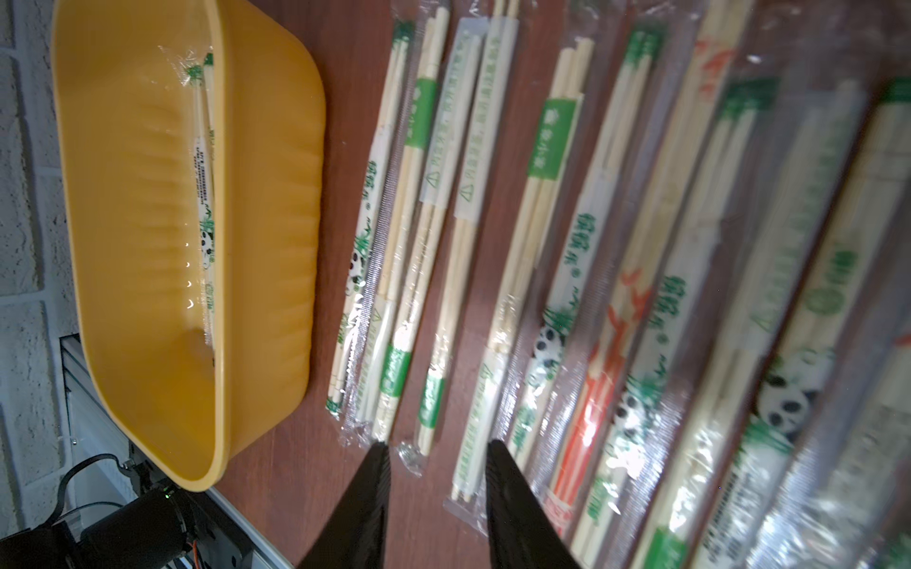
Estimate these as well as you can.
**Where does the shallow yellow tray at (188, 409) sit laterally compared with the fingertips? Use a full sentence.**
I need to move sideways to line up with the shallow yellow tray, and the move is 0.182 metres left.

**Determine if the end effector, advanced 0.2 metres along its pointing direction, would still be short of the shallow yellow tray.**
no

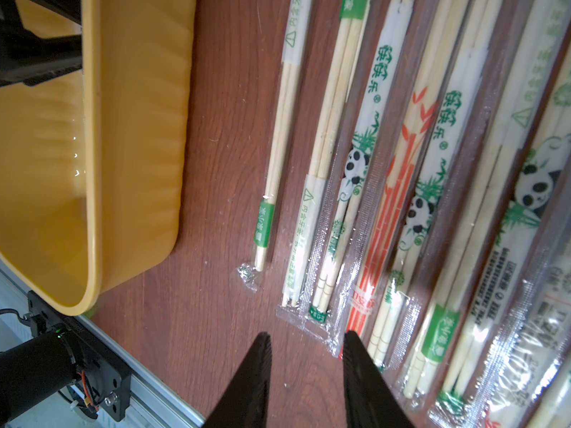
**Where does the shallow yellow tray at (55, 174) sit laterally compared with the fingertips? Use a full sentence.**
I need to move sideways to line up with the shallow yellow tray, and the move is 0.230 metres left.

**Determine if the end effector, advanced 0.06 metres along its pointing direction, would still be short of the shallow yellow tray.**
yes

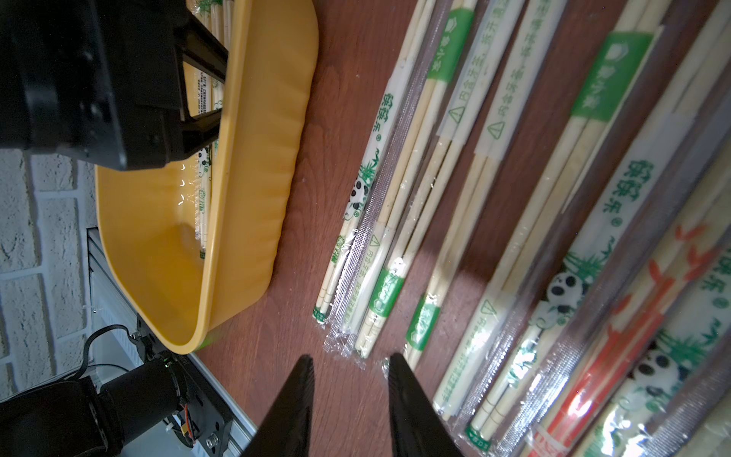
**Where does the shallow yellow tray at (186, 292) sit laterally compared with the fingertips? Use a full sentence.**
I need to move sideways to line up with the shallow yellow tray, and the move is 0.149 metres left.

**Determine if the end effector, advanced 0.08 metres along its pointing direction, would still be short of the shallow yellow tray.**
yes

